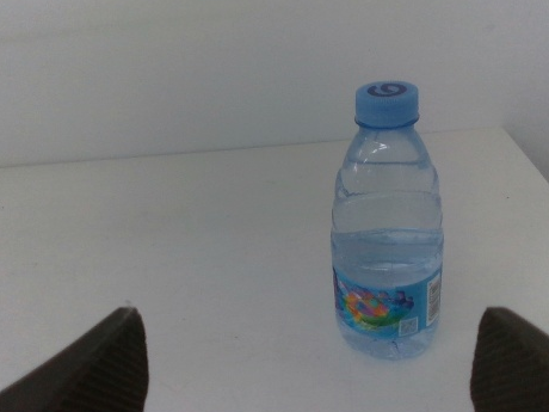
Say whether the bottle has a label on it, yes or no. Yes, there is a label around the bottle.
Looking at this photo, what's the depth of the plain white tabletop seen at (139, 252)? No need to be exact. Answer in a sentence. Seen from the camera, the plain white tabletop seen at (139, 252) lies at a depth of 466 mm.
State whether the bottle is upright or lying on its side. Upright
What's the camera's distance to the blue cap seen at (387, 106)? No need to be exact. Answer in a sentence. Along the camera's viewing axis, the blue cap seen at (387, 106) is 250 mm out.
How long would a straight line from the plain white tabletop seen at (139, 252) to the blue cap seen at (387, 106) be? No need to be exact. Answer in a sentence. A straight line from the plain white tabletop seen at (139, 252) to the blue cap seen at (387, 106) would be 287 mm long.
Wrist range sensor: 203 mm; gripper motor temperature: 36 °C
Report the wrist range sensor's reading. 203 mm
Let me know the depth of the spot at pixel (187, 262). No need to be exact. Answer in a sentence. The range from the camera to the spot at pixel (187, 262) is 447 mm.
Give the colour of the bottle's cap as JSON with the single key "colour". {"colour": "blue"}
